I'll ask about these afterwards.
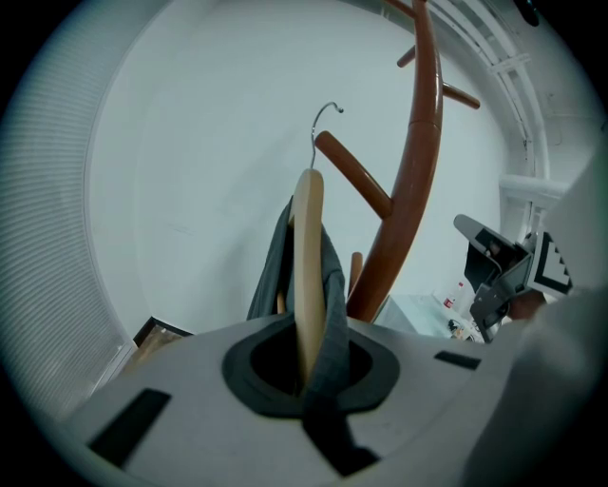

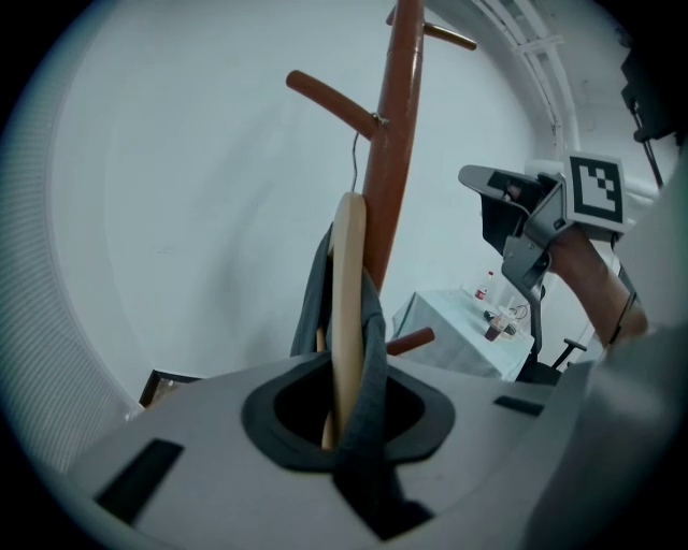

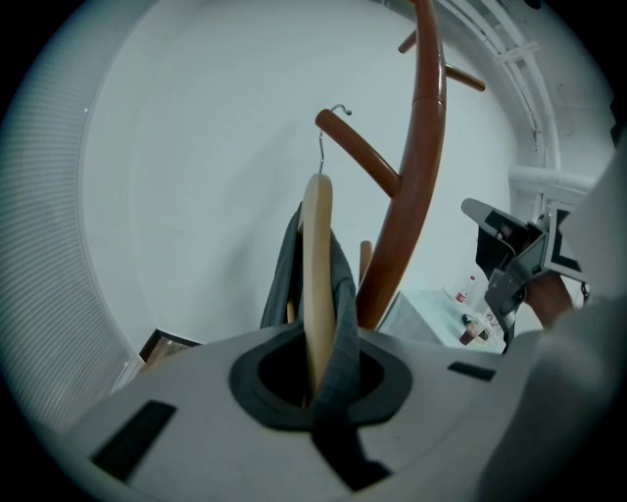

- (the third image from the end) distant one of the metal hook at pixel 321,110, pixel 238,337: the metal hook at pixel 321,110
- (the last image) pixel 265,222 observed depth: 52.0 cm
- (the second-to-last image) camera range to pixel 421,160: 56.3 cm
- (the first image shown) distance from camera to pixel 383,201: 9.9 cm
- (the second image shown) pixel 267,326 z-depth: 62.6 cm
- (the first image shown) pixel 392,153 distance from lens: 49.7 cm
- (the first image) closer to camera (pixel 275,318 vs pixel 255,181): pixel 275,318
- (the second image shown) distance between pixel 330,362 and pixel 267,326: 65.1 cm
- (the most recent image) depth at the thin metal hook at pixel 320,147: 45.4 cm
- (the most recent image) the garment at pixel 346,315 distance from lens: 8.1 cm
